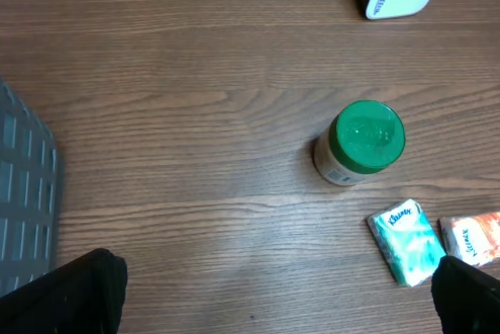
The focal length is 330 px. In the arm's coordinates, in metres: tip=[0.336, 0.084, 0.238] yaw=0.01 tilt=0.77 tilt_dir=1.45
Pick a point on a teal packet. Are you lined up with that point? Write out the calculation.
Teal packet: pixel (408, 241)
Going straight down, the gripper lands at: (244, 259)
Error right in the image ≈ 0.160 m
Error up in the image ≈ 0.018 m
Image right, in the arm's axes = (cos(yaw), sin(yaw)) = (cos(0.01), sin(0.01)) = (1.000, 0.010)
Image up, in the arm's axes = (-sin(yaw), cos(yaw)) = (-0.010, 1.000)
Move = error right * image right + error up * image up = 0.160 * (1.000, 0.010) + 0.018 * (-0.010, 1.000) = (0.160, 0.020) m
Target = tip + move = (0.336, 0.084) + (0.160, 0.020) = (0.496, 0.104) m
Length of the move = sqrt(0.160^2 + 0.020^2) = 0.161 m
Lined up (within 0.02 m)? 0.161 >= 0.02, so no
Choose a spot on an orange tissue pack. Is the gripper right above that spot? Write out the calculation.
Orange tissue pack: pixel (482, 237)
Going straight down, the gripper lands at: (244, 259)
Error right in the image ≈ 0.240 m
Error up in the image ≈ 0.023 m
Image right, in the arm's axes = (cos(yaw), sin(yaw)) = (cos(0.01), sin(0.01)) = (1.000, 0.010)
Image up, in the arm's axes = (-sin(yaw), cos(yaw)) = (-0.010, 1.000)
Move = error right * image right + error up * image up = 0.240 * (1.000, 0.010) + 0.023 * (-0.010, 1.000) = (0.240, 0.025) m
Target = tip + move = (0.336, 0.084) + (0.240, 0.025) = (0.576, 0.109) m
Length of the move = sqrt(0.240^2 + 0.025^2) = 0.241 m
Lined up (within 0.02 m)? 0.241 >= 0.02, so no
